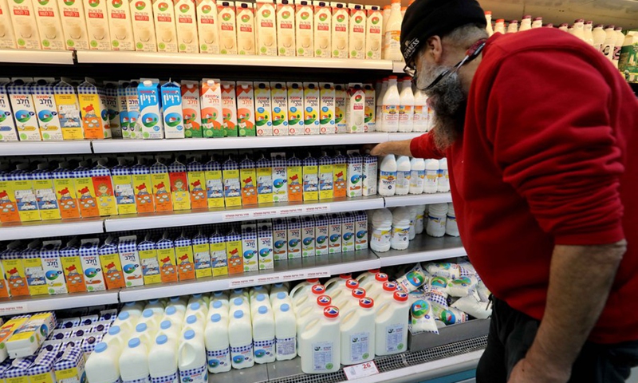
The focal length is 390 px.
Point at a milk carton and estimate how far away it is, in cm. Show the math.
Location: (46, 110)
Endpoints: (41, 78), (52, 140)
Size in the image = √((52 - 41)² + (140 - 78)²) = 63 px
Actual size ≈ 22.6 cm
Depth = focal length · actual size / size in the image = 390 · 22.6 / 63 = 139.9 cm
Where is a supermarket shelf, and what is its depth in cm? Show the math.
Location: (230, 60)
Endpoints: (77, 55), (391, 65)
Size in the image = √((391 - 77)² + (65 - 55)²) = 314 px
Actual size ≈ 110.2 cm
Depth = focal length · actual size / size in the image = 390 · 110.2 / 314 = 136.9 cm
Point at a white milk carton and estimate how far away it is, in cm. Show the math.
Location: (150, 108)
Endpoints: (147, 78), (153, 139)
Size in the image = √((153 - 147)² + (139 - 78)²) = 61 px
Actual size ≈ 22.4 cm
Depth = focal length · actual size / size in the image = 390 · 22.4 / 61 = 143.2 cm
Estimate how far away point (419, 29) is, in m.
1.006
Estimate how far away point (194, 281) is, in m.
1.619
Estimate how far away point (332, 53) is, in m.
1.563
